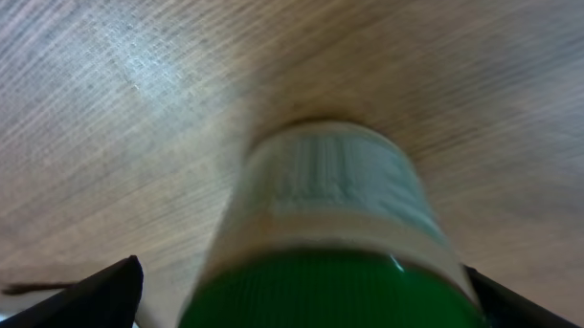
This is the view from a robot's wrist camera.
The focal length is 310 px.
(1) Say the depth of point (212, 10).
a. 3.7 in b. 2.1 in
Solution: a. 3.7 in
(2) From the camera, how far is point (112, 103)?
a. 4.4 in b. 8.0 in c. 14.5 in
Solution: a. 4.4 in
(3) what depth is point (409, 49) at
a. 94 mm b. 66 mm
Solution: a. 94 mm
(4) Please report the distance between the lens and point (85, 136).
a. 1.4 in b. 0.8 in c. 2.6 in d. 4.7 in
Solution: d. 4.7 in
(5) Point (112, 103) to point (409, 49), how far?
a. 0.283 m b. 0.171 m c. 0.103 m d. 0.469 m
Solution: c. 0.103 m
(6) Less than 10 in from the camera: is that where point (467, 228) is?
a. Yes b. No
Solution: a. Yes
